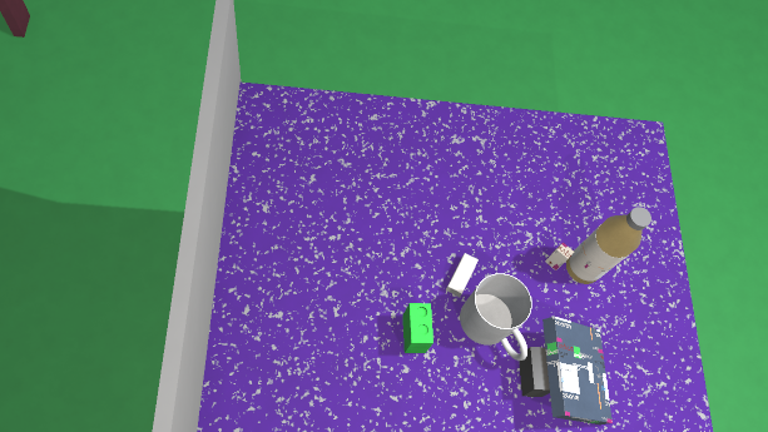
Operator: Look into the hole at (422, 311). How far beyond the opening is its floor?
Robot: 5 mm
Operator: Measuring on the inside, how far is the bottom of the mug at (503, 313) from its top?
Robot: 87 mm
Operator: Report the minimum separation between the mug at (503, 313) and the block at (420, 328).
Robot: 58 mm
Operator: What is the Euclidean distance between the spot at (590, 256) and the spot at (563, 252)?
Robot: 45 mm
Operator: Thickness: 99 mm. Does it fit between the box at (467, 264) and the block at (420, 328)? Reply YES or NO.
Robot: NO
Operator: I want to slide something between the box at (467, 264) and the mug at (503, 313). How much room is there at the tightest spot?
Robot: 12 mm
